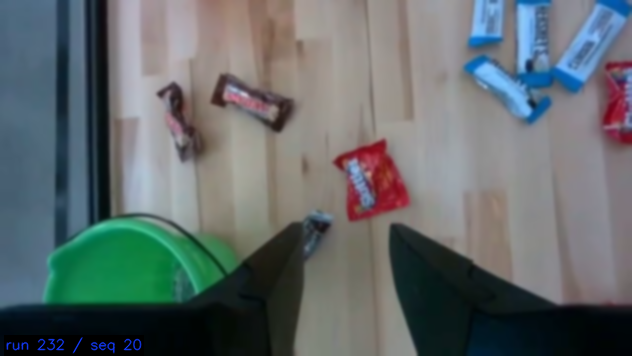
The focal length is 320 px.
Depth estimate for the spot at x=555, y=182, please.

32.1 cm

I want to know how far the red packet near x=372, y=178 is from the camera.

34.5 cm

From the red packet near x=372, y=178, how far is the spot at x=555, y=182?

18.3 cm

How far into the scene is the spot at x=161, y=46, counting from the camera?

42.4 cm

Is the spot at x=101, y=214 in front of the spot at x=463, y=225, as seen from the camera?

no

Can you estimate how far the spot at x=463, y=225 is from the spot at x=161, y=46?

43.7 cm

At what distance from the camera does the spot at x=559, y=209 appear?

31.9 cm

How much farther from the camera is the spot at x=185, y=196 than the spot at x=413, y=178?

5.8 cm

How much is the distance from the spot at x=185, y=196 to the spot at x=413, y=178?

28.1 cm

